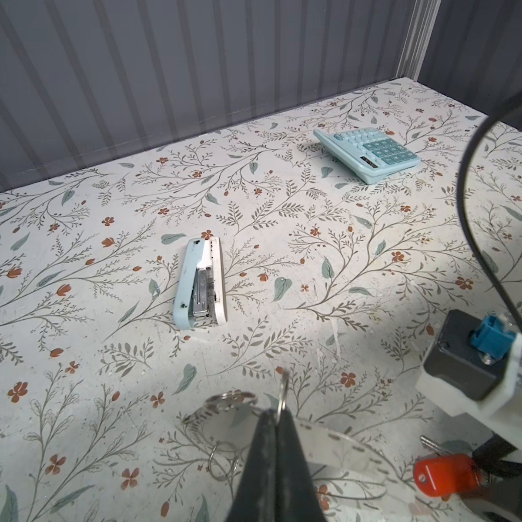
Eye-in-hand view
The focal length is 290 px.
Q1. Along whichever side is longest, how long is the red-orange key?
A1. About 5 cm

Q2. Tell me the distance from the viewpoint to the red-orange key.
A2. About 22 cm

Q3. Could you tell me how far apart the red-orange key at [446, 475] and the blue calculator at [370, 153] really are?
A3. About 39 cm

